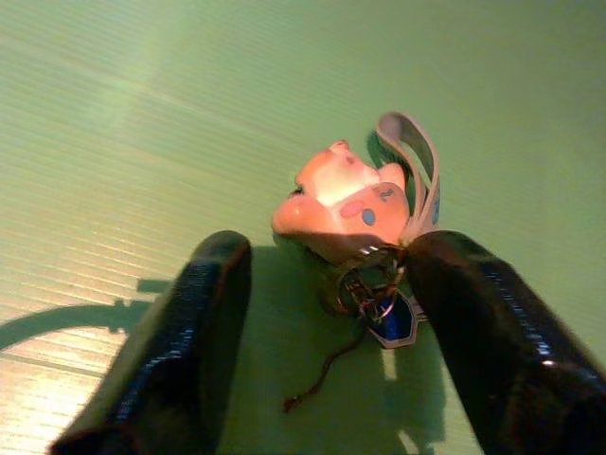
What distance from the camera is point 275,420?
9.8 cm

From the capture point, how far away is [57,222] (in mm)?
102

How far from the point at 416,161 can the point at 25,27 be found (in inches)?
5.31

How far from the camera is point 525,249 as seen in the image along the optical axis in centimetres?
14.7

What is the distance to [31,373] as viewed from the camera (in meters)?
0.090

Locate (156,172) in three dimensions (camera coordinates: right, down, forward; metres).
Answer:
(-0.044, -0.016, 0.115)

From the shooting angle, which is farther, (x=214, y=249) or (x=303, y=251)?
(x=303, y=251)

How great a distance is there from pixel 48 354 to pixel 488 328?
3.87 inches

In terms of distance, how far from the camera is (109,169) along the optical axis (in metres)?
0.111

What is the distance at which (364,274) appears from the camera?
11.2 centimetres

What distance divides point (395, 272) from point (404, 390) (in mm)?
35

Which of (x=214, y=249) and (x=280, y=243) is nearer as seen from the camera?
(x=214, y=249)

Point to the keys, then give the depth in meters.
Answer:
[342, 204], 0.112 meters

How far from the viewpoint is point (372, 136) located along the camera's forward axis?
0.143 meters

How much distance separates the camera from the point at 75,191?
106 millimetres

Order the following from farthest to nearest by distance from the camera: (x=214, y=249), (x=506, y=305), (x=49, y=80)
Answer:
(x=49, y=80)
(x=214, y=249)
(x=506, y=305)

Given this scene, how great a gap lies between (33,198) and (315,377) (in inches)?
3.56

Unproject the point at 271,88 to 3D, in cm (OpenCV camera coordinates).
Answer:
(-1.1, -4.9, 13.7)
